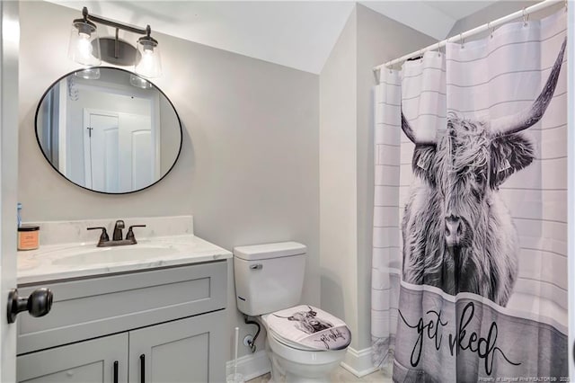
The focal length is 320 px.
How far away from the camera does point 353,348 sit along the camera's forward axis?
1.98 m

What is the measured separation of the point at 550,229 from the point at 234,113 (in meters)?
1.64

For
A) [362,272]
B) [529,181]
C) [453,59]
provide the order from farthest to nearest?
[362,272] > [453,59] > [529,181]

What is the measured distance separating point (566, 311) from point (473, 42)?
1254mm

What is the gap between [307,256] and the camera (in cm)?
220

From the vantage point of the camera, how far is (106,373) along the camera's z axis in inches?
42.2

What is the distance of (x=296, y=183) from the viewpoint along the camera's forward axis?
215cm

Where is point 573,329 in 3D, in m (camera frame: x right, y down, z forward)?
(0.44, 0.21, 0.49)

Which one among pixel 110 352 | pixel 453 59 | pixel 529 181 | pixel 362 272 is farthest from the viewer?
pixel 362 272

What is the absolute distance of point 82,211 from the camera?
58.6 inches

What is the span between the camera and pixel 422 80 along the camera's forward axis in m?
1.71

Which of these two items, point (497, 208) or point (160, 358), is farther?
point (497, 208)

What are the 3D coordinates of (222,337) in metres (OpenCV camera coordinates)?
(-0.27, 0.60, 1.29)

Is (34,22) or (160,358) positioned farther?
(34,22)

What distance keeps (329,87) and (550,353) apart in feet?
5.91

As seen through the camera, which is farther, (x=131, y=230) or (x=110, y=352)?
(x=131, y=230)

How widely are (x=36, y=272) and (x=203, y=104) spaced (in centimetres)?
114

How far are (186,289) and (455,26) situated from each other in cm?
257

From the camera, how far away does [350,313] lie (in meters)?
2.00

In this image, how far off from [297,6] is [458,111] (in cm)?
109

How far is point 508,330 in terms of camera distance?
4.57 feet

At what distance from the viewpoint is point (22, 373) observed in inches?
37.4

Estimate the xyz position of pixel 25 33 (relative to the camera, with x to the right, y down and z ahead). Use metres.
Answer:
(-1.13, -0.68, 1.37)
